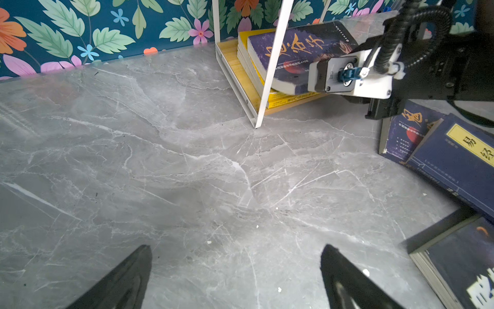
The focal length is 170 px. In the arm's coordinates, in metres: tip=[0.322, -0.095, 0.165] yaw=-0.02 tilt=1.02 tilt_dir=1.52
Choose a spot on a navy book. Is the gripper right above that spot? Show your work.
Navy book: at (318, 42)
Where the gripper would land: (229, 265)
Offset right in the picture ≈ 0.157 m
Offset up in the picture ≈ 0.327 m
Picture right, in the arm's axes = (cos(yaw), sin(yaw)) = (cos(-0.02), sin(-0.02)) = (1.000, -0.020)
Picture up, in the arm's axes = (-sin(yaw), cos(yaw)) = (0.020, 1.000)
Move = offset right × picture right + offset up × picture up = 0.157 × (1.000, -0.020) + 0.327 × (0.020, 1.000) = (0.164, 0.324) m
Target = tip + move = (0.322, -0.095) + (0.164, 0.324) = (0.486, 0.229) m
Length of the move = √(0.164² + 0.324²) = 0.363 m
Lined up (within 0.02 m)? 0.363 ≥ 0.02, so no
